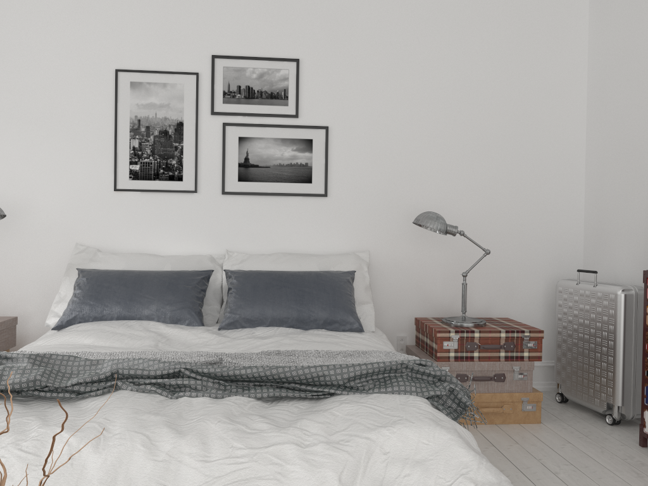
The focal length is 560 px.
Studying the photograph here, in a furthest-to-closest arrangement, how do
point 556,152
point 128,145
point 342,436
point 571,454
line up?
point 556,152, point 128,145, point 571,454, point 342,436

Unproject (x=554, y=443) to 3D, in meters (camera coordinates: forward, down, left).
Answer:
(3.00, 1.07, -1.23)

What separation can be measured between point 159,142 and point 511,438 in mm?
2845

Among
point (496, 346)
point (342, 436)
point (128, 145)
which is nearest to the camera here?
point (342, 436)

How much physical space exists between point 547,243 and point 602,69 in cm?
125

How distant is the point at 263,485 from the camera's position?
152cm

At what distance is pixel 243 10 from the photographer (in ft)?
12.5

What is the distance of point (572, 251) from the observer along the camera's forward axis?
13.3 feet

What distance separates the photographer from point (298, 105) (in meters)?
3.85

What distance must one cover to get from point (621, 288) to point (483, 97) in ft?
5.26

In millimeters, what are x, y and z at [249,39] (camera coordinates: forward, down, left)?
(3826, -1387, 511)

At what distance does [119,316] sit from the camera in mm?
3101

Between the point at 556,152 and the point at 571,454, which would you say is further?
the point at 556,152

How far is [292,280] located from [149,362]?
1.35 meters

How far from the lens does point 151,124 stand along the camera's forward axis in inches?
148

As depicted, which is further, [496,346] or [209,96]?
[209,96]

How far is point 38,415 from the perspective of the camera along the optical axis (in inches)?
69.2

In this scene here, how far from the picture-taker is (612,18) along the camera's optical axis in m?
3.76

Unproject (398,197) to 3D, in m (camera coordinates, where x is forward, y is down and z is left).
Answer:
(3.94, -0.32, -0.53)

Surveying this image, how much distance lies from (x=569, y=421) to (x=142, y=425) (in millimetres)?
2689

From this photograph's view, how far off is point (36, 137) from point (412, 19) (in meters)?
2.68

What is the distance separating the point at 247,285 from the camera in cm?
329

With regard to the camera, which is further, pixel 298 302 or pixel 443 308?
pixel 443 308
